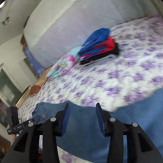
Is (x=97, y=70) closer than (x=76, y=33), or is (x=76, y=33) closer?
(x=97, y=70)

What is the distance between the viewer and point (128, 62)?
12.12 inches

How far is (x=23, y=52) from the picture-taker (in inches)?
59.90

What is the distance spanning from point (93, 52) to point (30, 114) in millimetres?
625

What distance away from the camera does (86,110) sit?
21.8cm

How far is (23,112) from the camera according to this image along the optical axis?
24.81 inches

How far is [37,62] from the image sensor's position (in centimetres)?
145.4

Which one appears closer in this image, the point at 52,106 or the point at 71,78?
the point at 52,106

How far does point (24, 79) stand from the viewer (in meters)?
1.570

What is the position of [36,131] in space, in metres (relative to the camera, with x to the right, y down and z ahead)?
(-0.047, 0.050, 0.057)

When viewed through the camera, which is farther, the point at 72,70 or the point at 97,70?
the point at 72,70

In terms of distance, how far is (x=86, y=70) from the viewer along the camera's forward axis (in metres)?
0.513

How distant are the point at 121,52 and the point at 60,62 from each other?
536 millimetres

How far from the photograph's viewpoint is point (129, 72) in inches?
10.08

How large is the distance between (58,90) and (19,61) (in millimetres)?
1834

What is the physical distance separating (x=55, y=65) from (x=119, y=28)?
0.789 meters

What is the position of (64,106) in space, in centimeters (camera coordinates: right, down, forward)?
(-7.3, 10.3, 30.4)

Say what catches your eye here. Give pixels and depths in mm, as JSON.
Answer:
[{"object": "jeans", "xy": [145, 113], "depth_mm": 111}]
